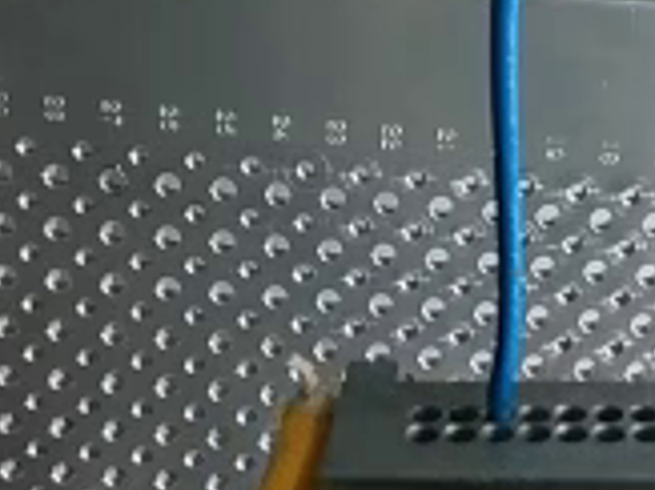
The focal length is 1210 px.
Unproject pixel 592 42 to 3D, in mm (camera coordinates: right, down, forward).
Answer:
(93, -72, 420)

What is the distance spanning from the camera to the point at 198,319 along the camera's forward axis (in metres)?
0.473

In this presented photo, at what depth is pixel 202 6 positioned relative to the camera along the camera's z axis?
437 mm

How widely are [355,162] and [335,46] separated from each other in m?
0.042

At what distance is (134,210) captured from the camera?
0.463 m

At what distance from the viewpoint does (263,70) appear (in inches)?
17.33

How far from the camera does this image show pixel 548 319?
17.78 inches

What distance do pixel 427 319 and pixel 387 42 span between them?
4.14 inches

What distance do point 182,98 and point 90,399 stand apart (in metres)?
0.126

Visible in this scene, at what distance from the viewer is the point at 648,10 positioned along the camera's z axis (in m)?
0.414

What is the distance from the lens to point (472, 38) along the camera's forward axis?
426 millimetres

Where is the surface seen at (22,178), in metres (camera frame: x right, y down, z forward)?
(-0.109, -0.024, 0.464)

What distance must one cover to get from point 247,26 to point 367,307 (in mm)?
112

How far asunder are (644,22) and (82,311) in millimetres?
235

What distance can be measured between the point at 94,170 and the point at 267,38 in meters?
0.081

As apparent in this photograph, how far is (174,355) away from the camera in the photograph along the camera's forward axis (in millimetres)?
476

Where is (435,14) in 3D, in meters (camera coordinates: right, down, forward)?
(0.038, -0.081, 0.425)

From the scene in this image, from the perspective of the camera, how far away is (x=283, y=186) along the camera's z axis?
45.2 centimetres
